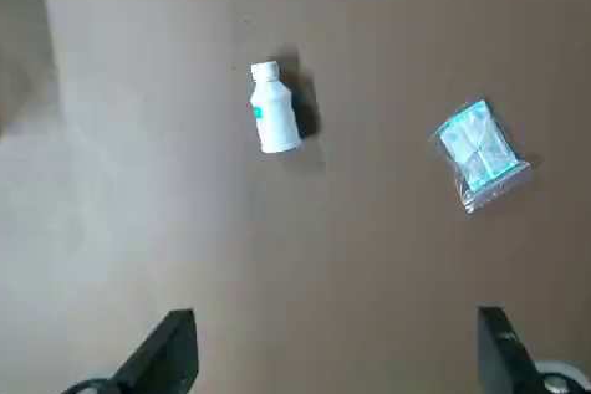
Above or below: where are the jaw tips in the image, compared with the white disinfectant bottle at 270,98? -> Below.
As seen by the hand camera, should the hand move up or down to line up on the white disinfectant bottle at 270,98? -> Up.
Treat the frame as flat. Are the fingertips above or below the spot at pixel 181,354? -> Above.
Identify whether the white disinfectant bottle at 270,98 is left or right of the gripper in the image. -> Left.
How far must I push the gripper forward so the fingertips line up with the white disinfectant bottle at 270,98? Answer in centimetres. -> Roughly 38.1 centimetres.
